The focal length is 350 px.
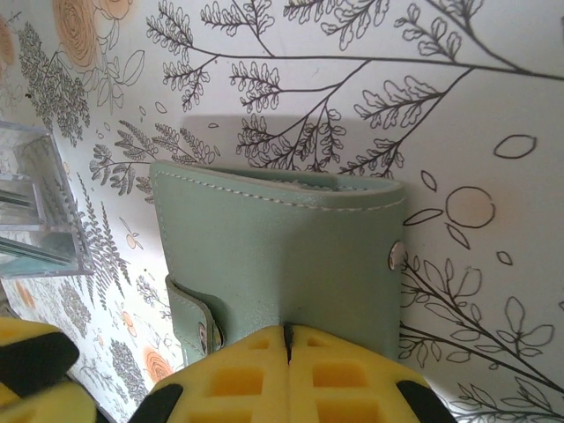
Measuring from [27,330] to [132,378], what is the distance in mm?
161

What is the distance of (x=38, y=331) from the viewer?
110 millimetres

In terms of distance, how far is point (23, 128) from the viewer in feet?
0.658

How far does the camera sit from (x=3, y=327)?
0.107 meters

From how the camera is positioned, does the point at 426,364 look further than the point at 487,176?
Yes

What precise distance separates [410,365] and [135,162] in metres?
0.130

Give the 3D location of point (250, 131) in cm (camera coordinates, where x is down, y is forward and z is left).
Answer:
(-2.3, 10.1, 1.0)

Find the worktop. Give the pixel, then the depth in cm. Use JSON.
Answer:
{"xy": [352, 53], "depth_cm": 7.4}

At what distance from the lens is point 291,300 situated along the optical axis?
0.085 metres

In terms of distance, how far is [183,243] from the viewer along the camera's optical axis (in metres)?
0.106

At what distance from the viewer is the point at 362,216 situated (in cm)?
7.0

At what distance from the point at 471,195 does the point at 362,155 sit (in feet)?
0.081

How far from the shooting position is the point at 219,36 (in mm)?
97

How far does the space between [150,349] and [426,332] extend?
0.575ft

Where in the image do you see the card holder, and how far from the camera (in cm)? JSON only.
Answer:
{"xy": [282, 256], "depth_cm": 8.1}

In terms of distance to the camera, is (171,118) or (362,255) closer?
(362,255)

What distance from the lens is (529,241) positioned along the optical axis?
6.3cm

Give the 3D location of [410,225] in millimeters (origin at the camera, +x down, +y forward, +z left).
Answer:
(3, 78, -28)

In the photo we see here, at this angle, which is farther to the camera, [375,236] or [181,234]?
[181,234]
